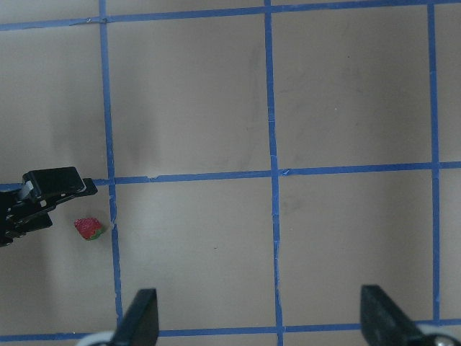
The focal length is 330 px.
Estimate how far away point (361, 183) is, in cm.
49.3
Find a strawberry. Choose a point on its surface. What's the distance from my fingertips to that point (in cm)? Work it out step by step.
Where the fingertips would meet: pixel (256, 294), depth: about 16.0 cm
Strawberry: pixel (88, 227), depth: about 47.6 cm
Ahead = object depth - fingertip depth = 47.6 - 16.0 = 31.6 cm
Right of the fingertips: about -21.5 cm
Down from the fingertips: about 1.8 cm
Straight-line distance = sqrt(ahead^2 + right^2 + down^2) = sqrt(31.6^2 + (-21.5)^2 + 1.8^2) = 38.3 cm
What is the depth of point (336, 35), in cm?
48.0
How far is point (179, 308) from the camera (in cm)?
50.9
